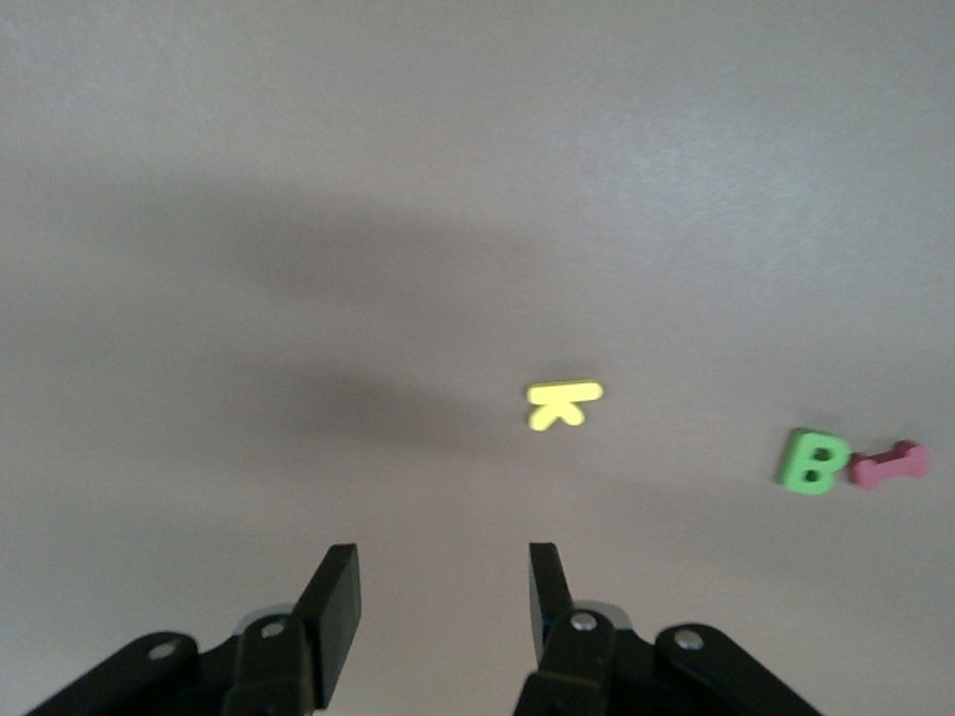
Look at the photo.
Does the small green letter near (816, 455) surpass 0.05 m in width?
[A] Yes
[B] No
B

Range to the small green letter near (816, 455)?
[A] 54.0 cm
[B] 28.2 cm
B

